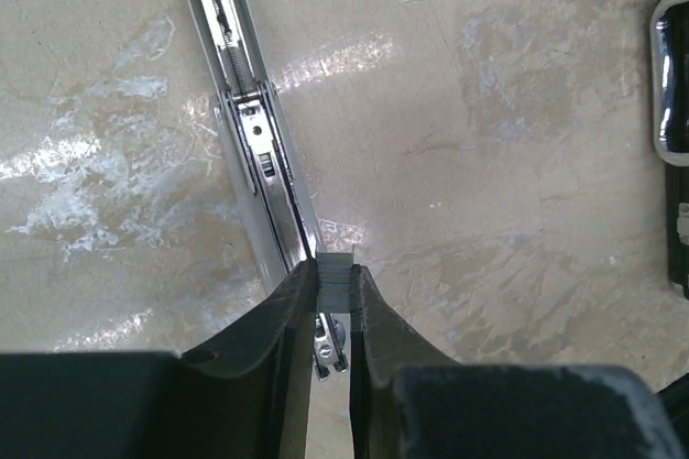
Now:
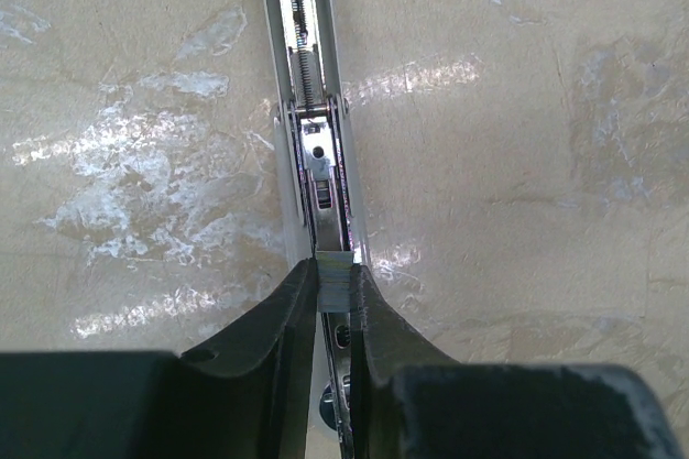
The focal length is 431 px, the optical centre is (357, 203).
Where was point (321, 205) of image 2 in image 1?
[267, 174]
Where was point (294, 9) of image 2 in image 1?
[217, 12]
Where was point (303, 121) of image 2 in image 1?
[240, 106]
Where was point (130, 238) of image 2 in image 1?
[101, 231]
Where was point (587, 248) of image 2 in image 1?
[490, 180]
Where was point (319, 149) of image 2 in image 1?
[258, 128]
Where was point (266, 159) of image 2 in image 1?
[212, 144]
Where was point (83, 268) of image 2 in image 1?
[61, 265]
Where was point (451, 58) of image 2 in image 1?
[356, 39]
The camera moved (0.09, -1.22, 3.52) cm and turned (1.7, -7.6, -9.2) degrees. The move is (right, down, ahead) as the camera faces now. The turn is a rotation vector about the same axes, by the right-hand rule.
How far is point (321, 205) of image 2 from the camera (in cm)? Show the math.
Same point in image 1: (267, 174)
Lens distortion: small
Corrected for the turn = (267, 174) rotated by (-1.7, 7.6, 9.2) degrees = (330, 178)
Shift in y = 178 − 205 = -27 px
Pixels from centre = 178 − 203 = -25 px
Depth = (focal length × move down − pixels from centre × move ahead) ÷ shift = (431 × (-1.22) − (-25) × 3.52) ÷ (-27) = (-525.82 − (-88)) ÷ (-27) = -437.82 ÷ (-27) = 16.2 cm
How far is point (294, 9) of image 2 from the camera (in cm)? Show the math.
Same point in image 1: (217, 12)
Lens distortion: small
Corrected for the turn = (217, 12) rotated by (-1.7, 7.6, 9.2) degrees = (309, 18)
Shift in x = 309 − 294 = 15 px
Pixels from centre = 309 − 357 = -48 px
Depth = (focal length × move right − pixels from centre × move ahead) ÷ shift = (431 × 0.09 − (-48) × 3.52) ÷ 15 = (38.79 − (-168.96)) ÷ 15 = 207.75 ÷ 15 = 13.8 cm
